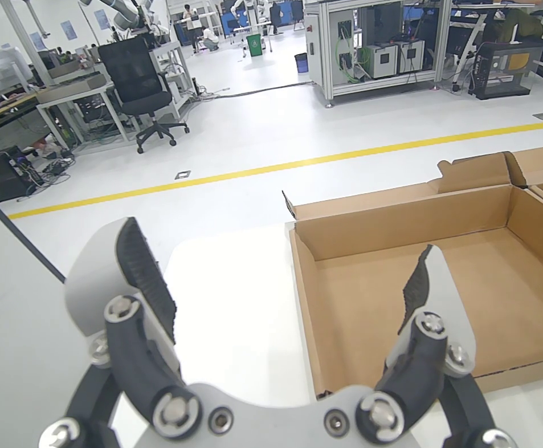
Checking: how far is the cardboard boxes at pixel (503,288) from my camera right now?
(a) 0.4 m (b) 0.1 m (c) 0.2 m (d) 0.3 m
(d) 0.3 m
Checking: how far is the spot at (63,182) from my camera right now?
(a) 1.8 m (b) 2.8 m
(b) 2.8 m
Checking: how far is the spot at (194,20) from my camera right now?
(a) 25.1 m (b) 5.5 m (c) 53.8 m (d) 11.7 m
(b) 5.5 m
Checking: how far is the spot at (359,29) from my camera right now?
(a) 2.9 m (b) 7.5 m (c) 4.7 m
(a) 2.9 m
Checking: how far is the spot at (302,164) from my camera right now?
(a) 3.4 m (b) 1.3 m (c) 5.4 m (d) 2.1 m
(d) 2.1 m
